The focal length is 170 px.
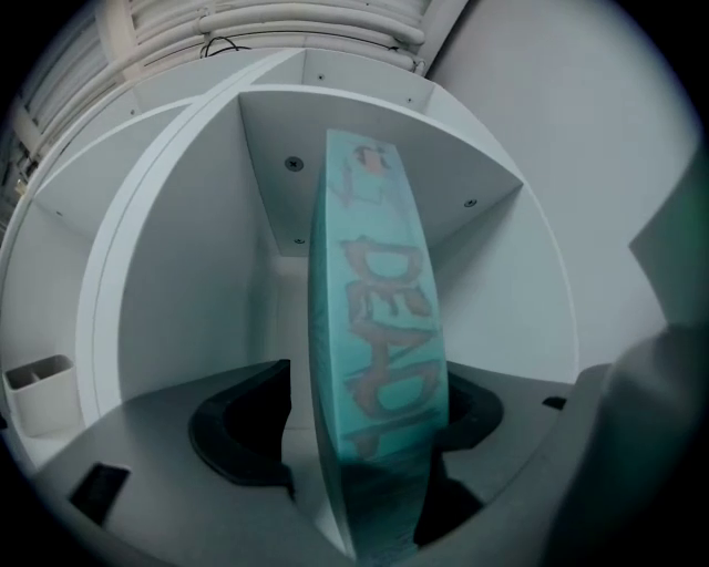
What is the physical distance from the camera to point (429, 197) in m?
0.145

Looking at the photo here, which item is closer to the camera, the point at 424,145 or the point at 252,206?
the point at 424,145

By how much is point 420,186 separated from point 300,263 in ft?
0.683

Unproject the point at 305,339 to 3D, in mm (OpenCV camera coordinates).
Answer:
(-74, 88, 243)

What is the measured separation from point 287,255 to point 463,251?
0.867 ft

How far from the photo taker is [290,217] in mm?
169

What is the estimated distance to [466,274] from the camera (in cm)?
20.2

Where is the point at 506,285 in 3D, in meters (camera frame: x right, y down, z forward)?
(0.169, 0.003, 0.147)

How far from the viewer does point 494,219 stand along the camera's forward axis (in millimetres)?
155

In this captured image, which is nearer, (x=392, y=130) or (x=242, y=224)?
(x=392, y=130)

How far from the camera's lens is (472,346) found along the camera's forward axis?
18.7 cm

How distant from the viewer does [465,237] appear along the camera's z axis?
7.81 inches

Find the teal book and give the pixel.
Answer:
[381,298]

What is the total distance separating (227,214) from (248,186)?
4.0 cm

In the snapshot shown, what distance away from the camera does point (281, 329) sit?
23.6cm

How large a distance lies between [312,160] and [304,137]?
1.9 centimetres

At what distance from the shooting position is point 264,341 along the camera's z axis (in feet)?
0.561
